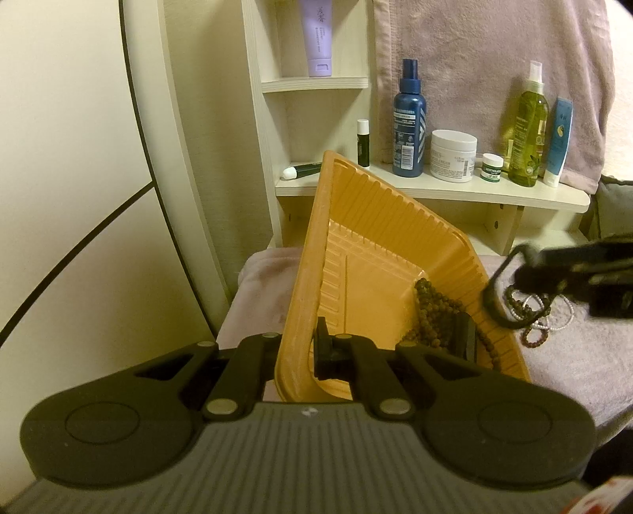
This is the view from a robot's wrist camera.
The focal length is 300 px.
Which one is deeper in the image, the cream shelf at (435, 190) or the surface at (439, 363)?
The cream shelf at (435, 190), I'd say.
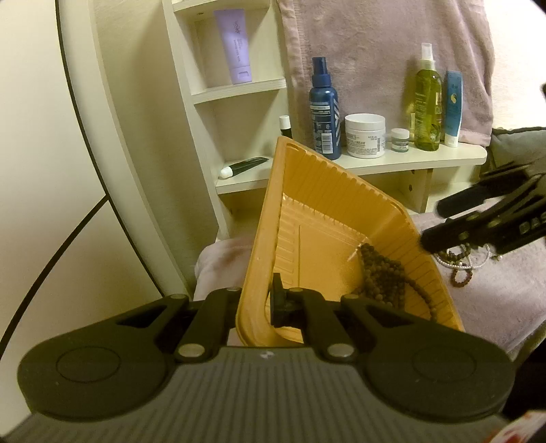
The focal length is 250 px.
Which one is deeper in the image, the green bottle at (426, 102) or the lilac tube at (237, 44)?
The green bottle, I'd say.
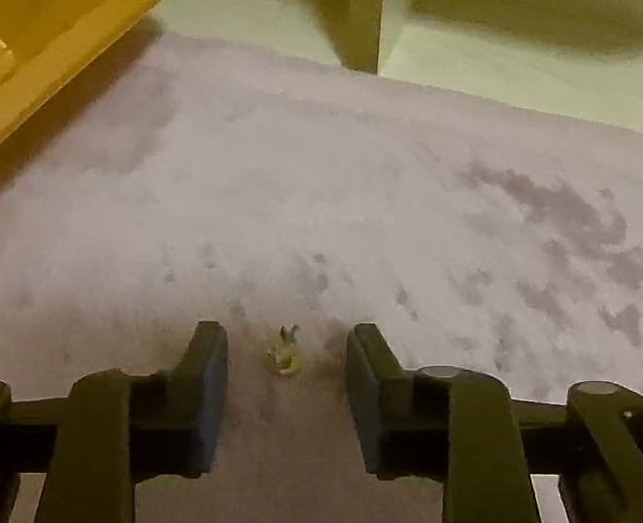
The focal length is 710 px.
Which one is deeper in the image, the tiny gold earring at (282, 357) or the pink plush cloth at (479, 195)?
The pink plush cloth, I'd say.
